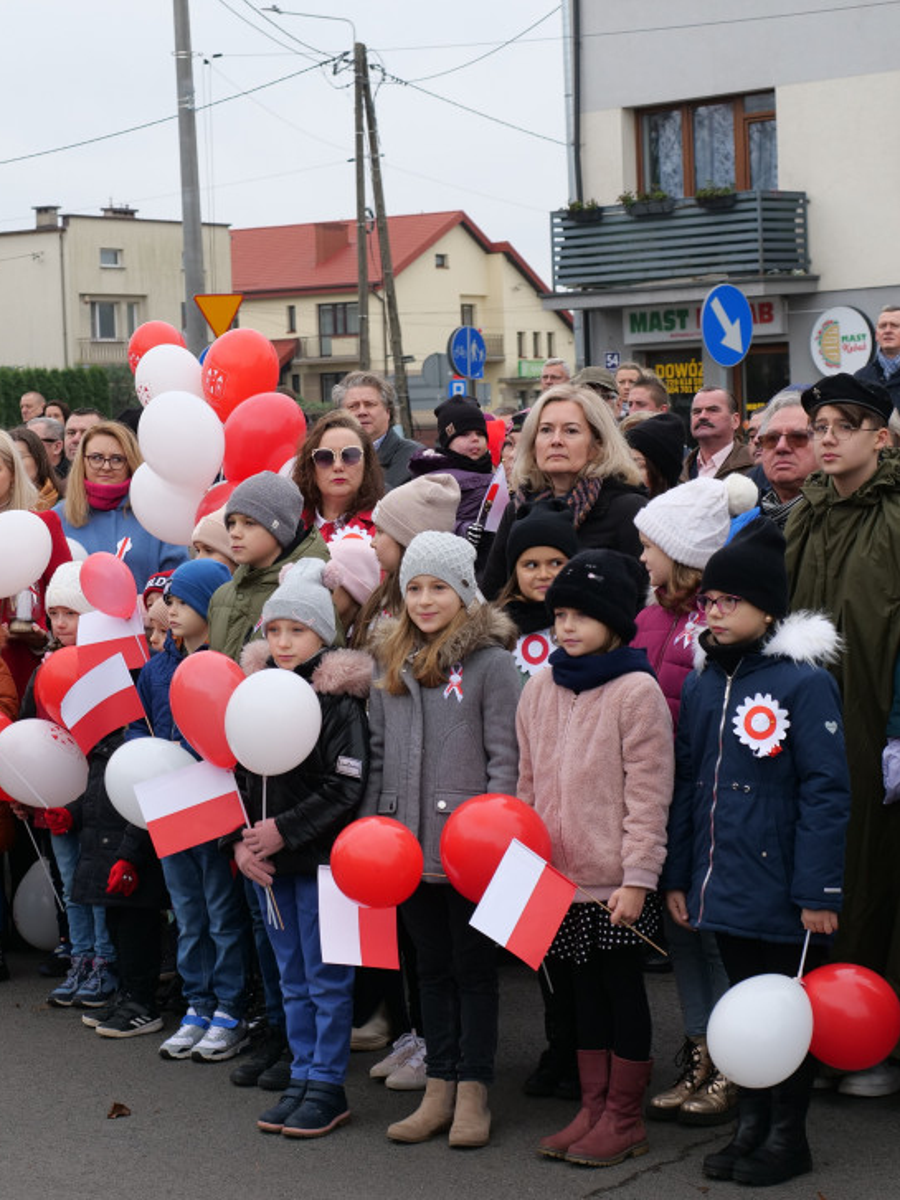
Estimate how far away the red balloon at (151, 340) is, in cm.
862.5
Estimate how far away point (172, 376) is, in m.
8.00
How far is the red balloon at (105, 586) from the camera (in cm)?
671.5
